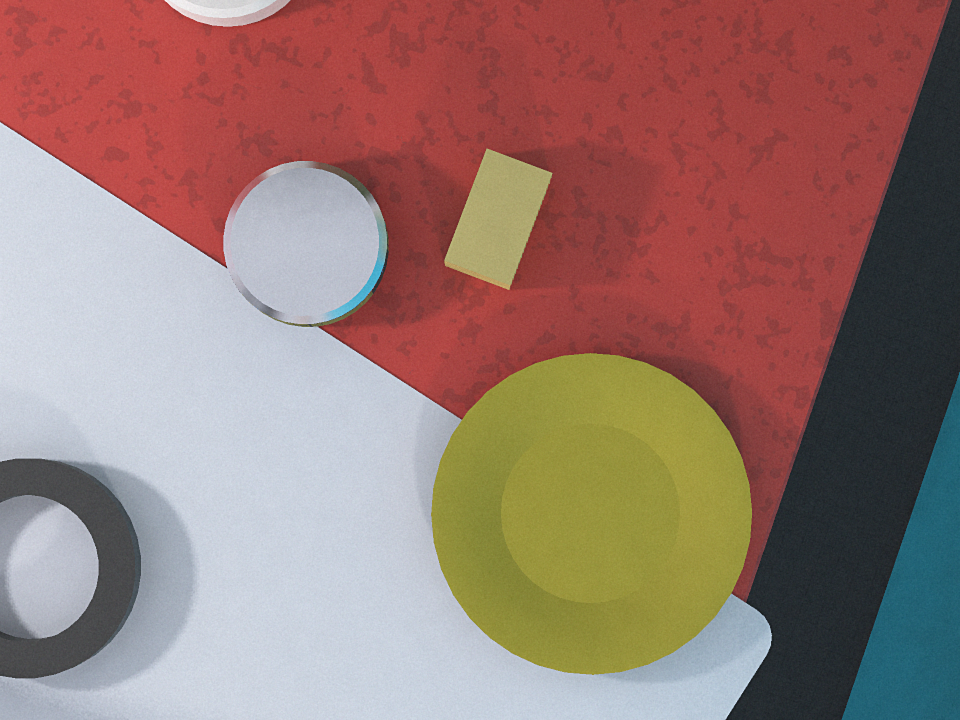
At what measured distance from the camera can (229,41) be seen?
1.433 m

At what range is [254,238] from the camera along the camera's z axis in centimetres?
139.2

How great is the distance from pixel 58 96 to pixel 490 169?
0.236 metres

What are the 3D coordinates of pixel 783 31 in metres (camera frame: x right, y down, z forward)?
(0.162, -0.175, 1.434)

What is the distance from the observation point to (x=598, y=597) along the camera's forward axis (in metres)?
1.416

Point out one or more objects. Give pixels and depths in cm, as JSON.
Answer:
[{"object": "block", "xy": [497, 219], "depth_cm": 139.3}]

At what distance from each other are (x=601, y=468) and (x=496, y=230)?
0.138 m

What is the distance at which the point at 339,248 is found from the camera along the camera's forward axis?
139.2 centimetres

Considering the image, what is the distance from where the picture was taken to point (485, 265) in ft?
4.567

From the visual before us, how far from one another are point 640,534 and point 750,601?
0.872m

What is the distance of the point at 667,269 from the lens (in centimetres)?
142.8

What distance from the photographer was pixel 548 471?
1.418 meters

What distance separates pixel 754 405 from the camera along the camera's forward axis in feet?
4.676

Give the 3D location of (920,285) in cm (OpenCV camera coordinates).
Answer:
(37.3, -6.3, 228.1)

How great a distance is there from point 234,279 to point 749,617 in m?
0.323
